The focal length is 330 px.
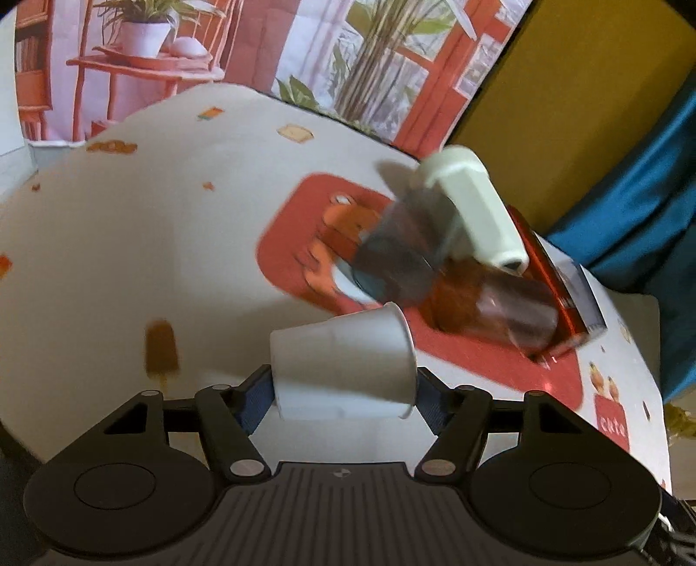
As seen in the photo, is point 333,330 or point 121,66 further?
point 121,66

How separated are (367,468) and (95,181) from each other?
0.310 meters

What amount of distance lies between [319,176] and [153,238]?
18.6cm

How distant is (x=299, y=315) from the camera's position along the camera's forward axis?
0.729 ft

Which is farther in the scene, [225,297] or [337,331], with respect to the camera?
[225,297]

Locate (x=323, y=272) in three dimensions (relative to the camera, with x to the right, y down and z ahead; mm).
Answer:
(-15, -17, 253)

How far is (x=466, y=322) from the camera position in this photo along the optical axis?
0.745 ft

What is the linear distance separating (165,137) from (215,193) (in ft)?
0.391

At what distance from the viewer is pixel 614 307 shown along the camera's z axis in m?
0.470

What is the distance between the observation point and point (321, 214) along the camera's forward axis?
293mm

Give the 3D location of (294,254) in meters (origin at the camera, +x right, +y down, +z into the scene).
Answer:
(-0.038, -0.032, 0.252)

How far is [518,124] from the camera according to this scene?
487 millimetres

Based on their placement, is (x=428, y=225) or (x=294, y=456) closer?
(x=294, y=456)

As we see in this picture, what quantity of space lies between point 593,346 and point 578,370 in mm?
81

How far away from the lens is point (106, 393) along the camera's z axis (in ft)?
0.464

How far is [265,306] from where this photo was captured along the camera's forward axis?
216 mm

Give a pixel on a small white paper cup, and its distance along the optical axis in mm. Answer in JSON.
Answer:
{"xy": [344, 361], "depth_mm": 133}

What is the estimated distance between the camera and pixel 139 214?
218mm
